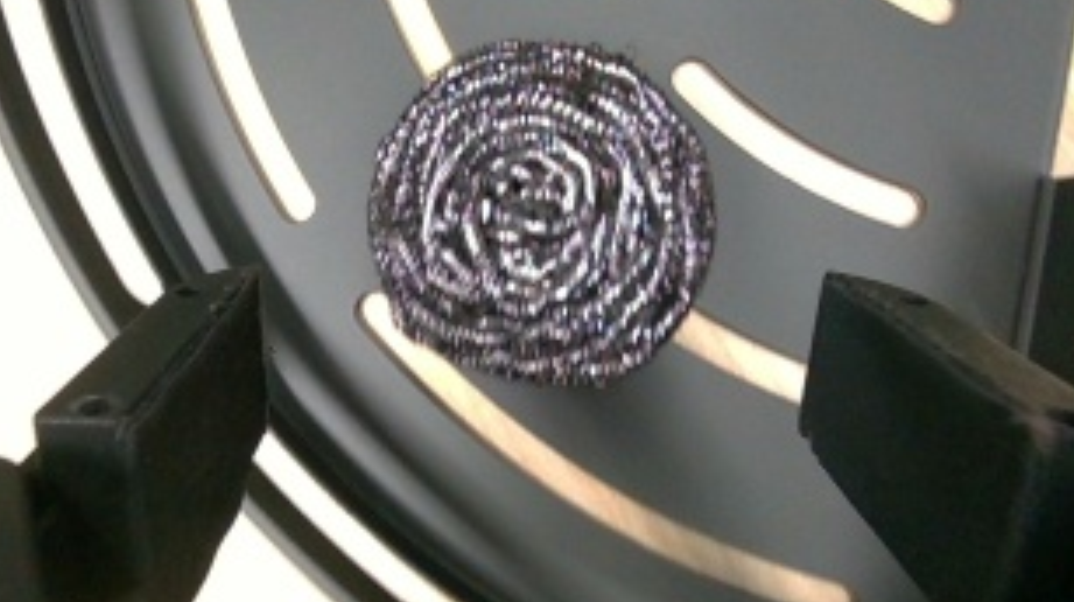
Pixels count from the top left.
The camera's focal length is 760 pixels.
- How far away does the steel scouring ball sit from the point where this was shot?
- ~12.1cm
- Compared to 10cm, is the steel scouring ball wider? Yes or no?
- no
